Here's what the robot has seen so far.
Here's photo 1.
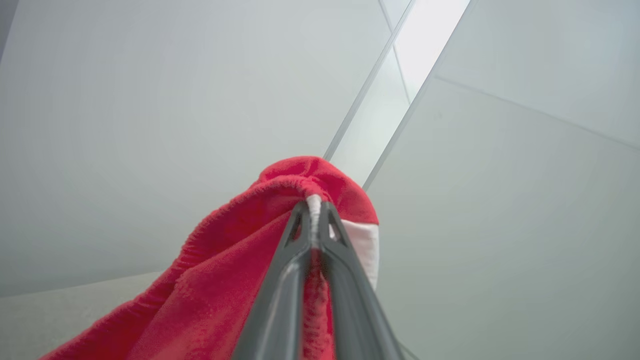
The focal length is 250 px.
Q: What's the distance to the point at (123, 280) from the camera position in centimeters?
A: 33.0
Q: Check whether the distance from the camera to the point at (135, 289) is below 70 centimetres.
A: yes
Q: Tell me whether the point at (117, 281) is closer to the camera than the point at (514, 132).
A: yes
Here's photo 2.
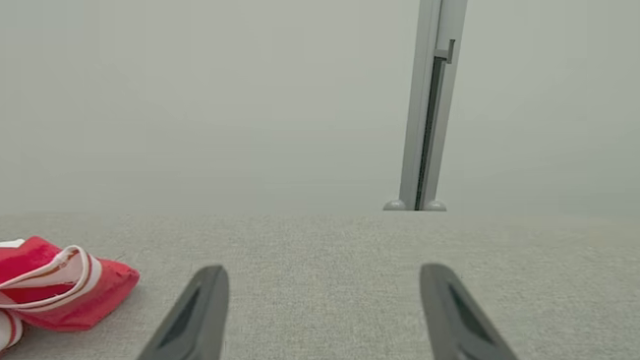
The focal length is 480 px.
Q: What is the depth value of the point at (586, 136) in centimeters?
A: 80.3
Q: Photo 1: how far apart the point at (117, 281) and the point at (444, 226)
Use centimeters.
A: 73.9
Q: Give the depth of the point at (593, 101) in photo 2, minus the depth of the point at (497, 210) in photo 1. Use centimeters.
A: 13.1
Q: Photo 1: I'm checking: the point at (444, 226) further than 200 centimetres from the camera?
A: no
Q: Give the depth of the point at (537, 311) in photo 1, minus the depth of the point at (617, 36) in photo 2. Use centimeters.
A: -16.3
